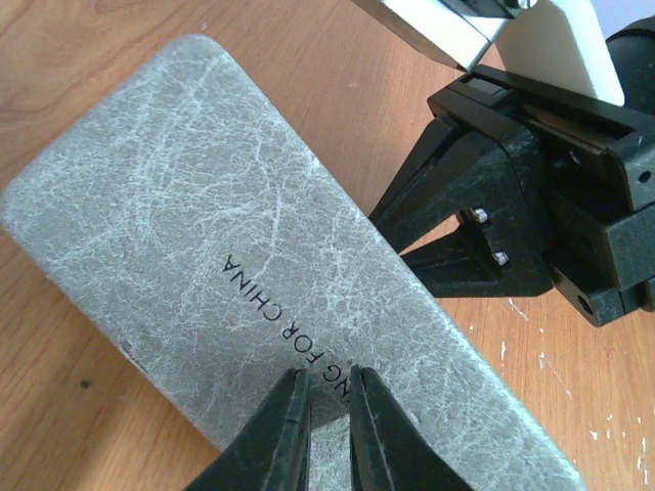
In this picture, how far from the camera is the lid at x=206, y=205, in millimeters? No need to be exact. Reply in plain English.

About 89 mm.

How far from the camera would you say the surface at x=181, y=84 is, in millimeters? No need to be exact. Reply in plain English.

Approximately 86 mm.

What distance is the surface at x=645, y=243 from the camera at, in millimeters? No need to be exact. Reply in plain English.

Roughly 105 mm.

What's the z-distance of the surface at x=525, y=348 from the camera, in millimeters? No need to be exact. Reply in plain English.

The depth is 236 mm.

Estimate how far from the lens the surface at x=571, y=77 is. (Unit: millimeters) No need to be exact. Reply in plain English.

It's 117 mm away.

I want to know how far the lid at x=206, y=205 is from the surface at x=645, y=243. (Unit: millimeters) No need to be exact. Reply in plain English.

~113 mm

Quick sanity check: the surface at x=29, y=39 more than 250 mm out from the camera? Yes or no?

no

